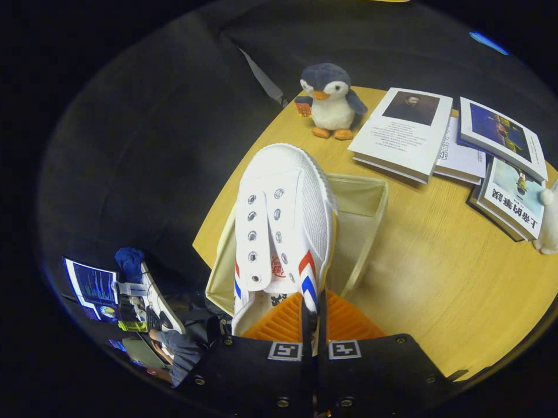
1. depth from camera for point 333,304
10.7 cm, roughly.
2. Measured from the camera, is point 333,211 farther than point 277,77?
No
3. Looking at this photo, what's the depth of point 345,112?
Looks like 34.6 cm.
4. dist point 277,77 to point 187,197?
roughly 80.0 cm
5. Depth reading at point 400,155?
The depth is 26.6 cm.
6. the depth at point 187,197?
Maybe 88.6 cm.
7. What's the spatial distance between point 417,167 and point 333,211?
The distance is about 22.5 cm.
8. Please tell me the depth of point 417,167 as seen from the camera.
It's about 24.0 cm away.
